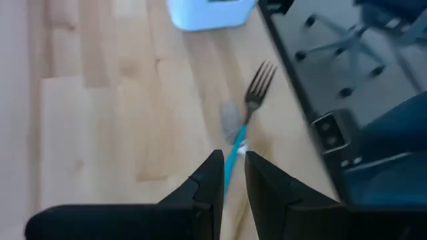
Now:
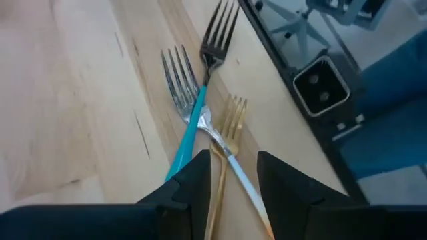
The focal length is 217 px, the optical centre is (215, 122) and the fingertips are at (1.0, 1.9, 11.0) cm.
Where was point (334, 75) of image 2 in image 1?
[338, 128]
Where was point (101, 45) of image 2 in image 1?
[183, 93]
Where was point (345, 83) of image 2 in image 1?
[348, 133]
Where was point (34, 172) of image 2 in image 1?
[146, 166]
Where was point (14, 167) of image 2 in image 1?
[136, 163]
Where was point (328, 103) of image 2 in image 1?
[334, 146]
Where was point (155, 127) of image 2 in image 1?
[210, 150]
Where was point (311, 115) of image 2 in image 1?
[322, 152]
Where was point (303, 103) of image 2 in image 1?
[319, 141]
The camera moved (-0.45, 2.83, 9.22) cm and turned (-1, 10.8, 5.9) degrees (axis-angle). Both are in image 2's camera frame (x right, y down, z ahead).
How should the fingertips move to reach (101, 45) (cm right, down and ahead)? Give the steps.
Match in image 1: (183, 93)
Lens distortion: small
Corrected for the turn = (183, 93) rotated by (1, -10.8, -5.9) degrees = (136, 93)
Shift in y = 93 − 45 = 48 px
Pixels from centre = 93 − 122 = -29 px
Depth = (focal length × move down − pixels from centre × move ahead) / shift = (217 × 2.83 − (-29) × 9.22) / 48 = (614.11 − (-267.38)) / 48 = 881.49 / 48 = 18.4 cm
Right of the camera ≈ -9.8 cm
Down from the camera ≈ -6.6 cm
From the fingertips = (right, down, depth) − fingertips = (-9.8, -6.6, 18.4) − (1.0, 1.9, 11.0) = (-10.8, -8.5, 7.4) cm
Is that point where the fingertips would close? no
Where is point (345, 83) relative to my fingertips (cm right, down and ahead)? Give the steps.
Match in image 1: (348, 133)
Lens distortion: small
Corrected for the turn = (348, 133) rotated by (1, -10.8, -5.9) degrees = (297, 118)
Shift in x = 297 − 345 = -48 px
Pixels from centre = 297 − 215 = 82 px
Depth = (focal length × move right − pixels from centre × move ahead) / shift = (217 × (-0.45) − 82 × 9.22) / (-48) = (-97.65 − 756.04) / (-48) = -853.69 / (-48) = 17.8 cm
Right of the camera = (x − centre x) × depth / focal length = (345 − 215) × 17.8 / 217 = 10.7 cm
Down from the camera = (y − centre y) × depth / focal length = (83 − 122) × 17.8 / 217 = -3.2 cm
From the fingertips = (right, down, depth) − fingertips = (10.7, -3.2, 17.8) − (1.0, 1.9, 11.0) = (9.7, -5.1, 6.8) cm
Is that point where the fingertips would close? no
